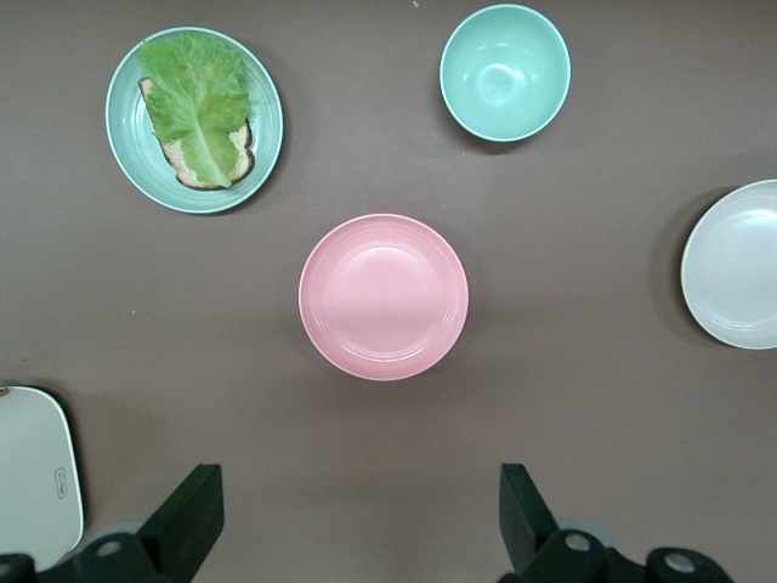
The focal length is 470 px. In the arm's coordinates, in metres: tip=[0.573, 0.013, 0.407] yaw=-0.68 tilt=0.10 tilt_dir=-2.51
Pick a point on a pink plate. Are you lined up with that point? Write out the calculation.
Pink plate: pixel (384, 294)
Spot straight below the gripper: (392, 284)
Gap right in the image ≈ -0.011 m
Gap up in the image ≈ -0.012 m
Image right, in the arm's axes = (cos(yaw), sin(yaw)) = (cos(-0.68), sin(-0.68)) = (0.778, -0.629)
Image up, in the arm's axes = (-sin(yaw), cos(yaw)) = (0.629, 0.778)
Move = gap right × image right + gap up × image up = -0.011 × (0.778, -0.629) + (-0.012) × (0.629, 0.778) = (-0.016, -0.002) m
New position = tip + move = (0.573, 0.013) + (-0.016, -0.002) = (0.557, 0.011) m
Distance to move = √((-0.016)² + (-0.002)²) = 0.016 m
Lined up (within 0.02 m)? 0.016 < 0.02, so yes
